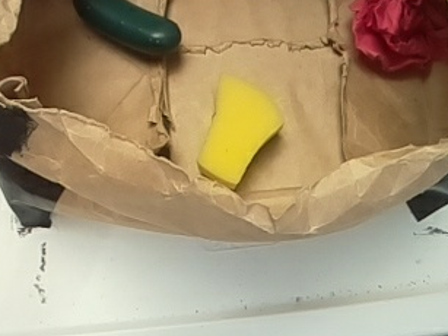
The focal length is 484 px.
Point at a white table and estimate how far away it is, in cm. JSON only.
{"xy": [226, 297], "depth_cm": 28.3}
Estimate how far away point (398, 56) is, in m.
0.271
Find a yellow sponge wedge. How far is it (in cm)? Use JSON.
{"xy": [238, 131], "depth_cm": 26.0}
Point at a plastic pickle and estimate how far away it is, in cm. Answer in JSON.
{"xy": [126, 19], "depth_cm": 27.3}
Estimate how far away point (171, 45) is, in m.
0.269
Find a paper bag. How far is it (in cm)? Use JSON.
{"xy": [184, 202], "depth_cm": 16.7}
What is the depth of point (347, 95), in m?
0.284
